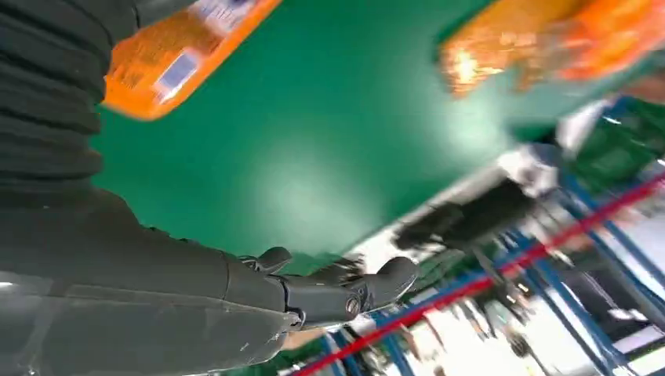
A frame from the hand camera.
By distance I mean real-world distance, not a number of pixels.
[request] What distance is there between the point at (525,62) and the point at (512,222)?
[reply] around 54.6 centimetres
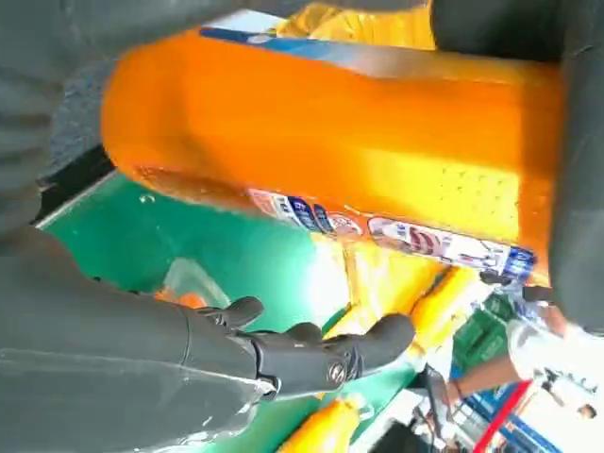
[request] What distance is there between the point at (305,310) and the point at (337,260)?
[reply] around 7.0 centimetres
